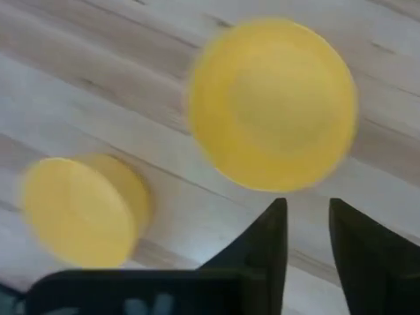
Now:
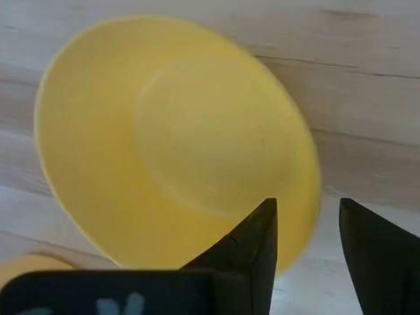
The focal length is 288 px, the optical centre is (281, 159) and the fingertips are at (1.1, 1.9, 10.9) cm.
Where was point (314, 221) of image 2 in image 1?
[337, 166]
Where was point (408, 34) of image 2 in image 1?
[412, 67]
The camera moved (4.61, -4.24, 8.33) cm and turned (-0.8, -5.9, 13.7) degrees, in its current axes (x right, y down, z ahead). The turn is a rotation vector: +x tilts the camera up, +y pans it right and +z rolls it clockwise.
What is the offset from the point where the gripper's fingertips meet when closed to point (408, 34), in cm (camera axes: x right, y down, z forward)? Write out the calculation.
Same point in image 1: (412, 67)
Lens distortion: small
Without the rotation = (412, 67) rotated by (0.8, 5.9, -13.7) degrees = (422, 24)
Shift in x = 422 − 408 = 14 px
Pixels from centre = 422 − 281 = 141 px
Depth = (focal length × move right − pixels from centre × move ahead) ÷ shift = (288 × 4.61 − 141 × 8.33) ÷ 14 = (1327.68 − 1174.53) ÷ 14 = 153.15 ÷ 14 = 10.9 cm
Right of the camera = (x − centre x) × depth ÷ focal length = (408 − 281) × 10.9 ÷ 288 = 4.8 cm
Down from the camera = (y − centre y) × depth ÷ focal length = (34 − 159) × 10.9 ÷ 288 = -4.7 cm
From the fingertips = (right, down, depth) − fingertips = (4.8, -4.7, 10.9) − (1.1, 1.9, 10.9) = (3.7, -6.6, 0.0) cm
Between the fingers? no
